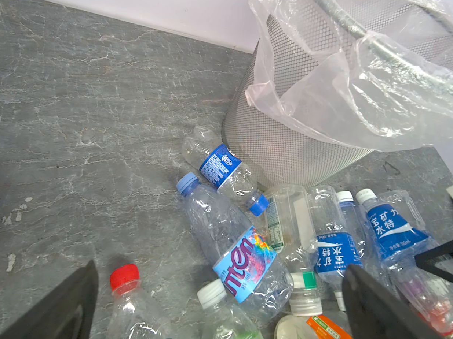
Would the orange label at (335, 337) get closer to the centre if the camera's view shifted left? No
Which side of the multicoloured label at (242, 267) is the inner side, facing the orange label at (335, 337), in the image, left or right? Right
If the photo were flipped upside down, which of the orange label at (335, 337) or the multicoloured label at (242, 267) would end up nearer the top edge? The orange label
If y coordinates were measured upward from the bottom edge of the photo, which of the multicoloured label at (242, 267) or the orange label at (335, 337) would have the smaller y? The orange label
